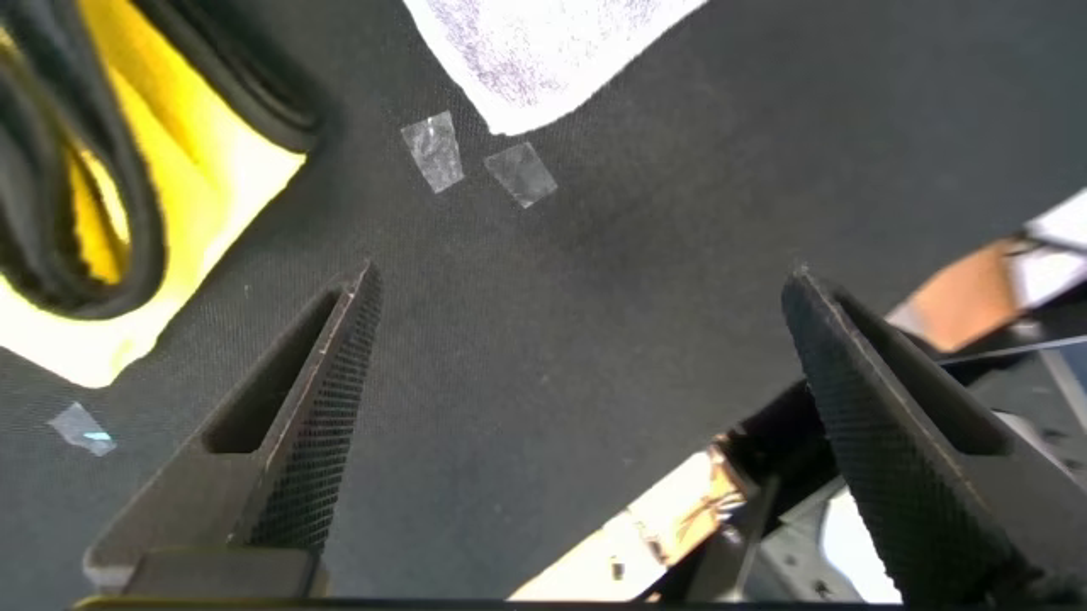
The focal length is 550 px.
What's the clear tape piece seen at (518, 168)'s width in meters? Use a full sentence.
A gripper closing on the clear tape piece seen at (518, 168) needs an opening of about 0.019 m.
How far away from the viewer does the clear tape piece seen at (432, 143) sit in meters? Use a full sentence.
From the look of it, the clear tape piece seen at (432, 143) is 0.222 m from the camera.
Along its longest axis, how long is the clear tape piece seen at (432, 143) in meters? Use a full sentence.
The longest visible dimension of the clear tape piece seen at (432, 143) is 0.027 m.
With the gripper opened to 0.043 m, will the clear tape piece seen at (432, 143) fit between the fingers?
Yes
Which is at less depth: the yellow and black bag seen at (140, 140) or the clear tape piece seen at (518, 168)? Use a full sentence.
From the camera's viewpoint, the closer of the yellow and black bag seen at (140, 140) and the clear tape piece seen at (518, 168) is the yellow and black bag.
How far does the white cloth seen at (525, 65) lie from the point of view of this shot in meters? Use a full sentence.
The white cloth seen at (525, 65) appears at a camera distance of 0.202 m.
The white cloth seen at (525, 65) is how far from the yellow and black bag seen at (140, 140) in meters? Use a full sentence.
From the yellow and black bag seen at (140, 140) to the white cloth seen at (525, 65) it is 0.125 m.
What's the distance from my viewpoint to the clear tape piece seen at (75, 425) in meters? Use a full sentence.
The estimated depth of the clear tape piece seen at (75, 425) from the camera is 0.245 m.
